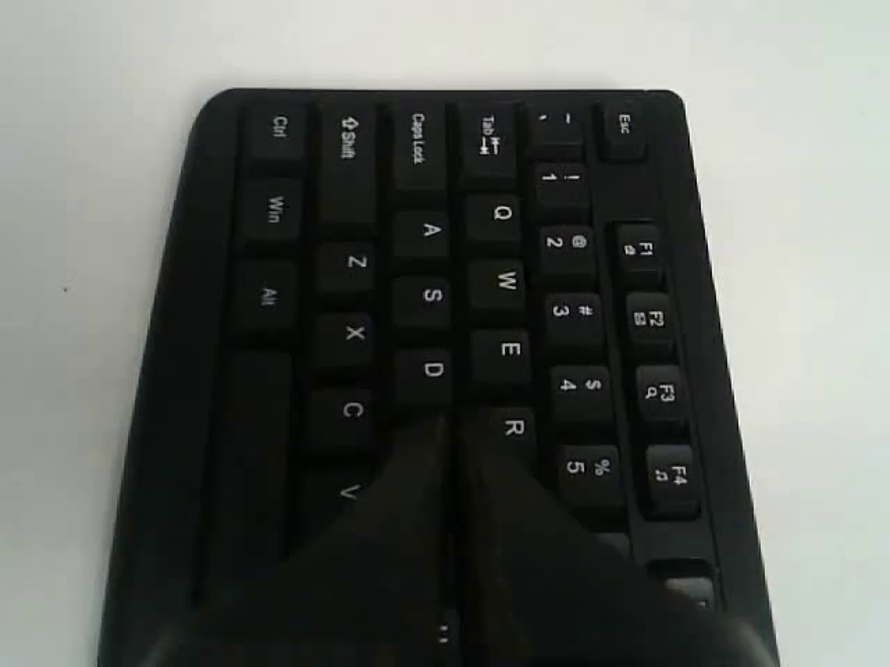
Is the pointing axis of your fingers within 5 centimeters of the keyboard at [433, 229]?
Yes
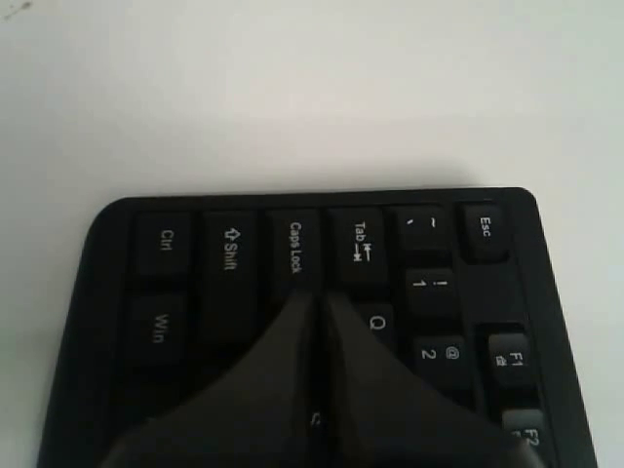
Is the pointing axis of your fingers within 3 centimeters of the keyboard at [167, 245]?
No
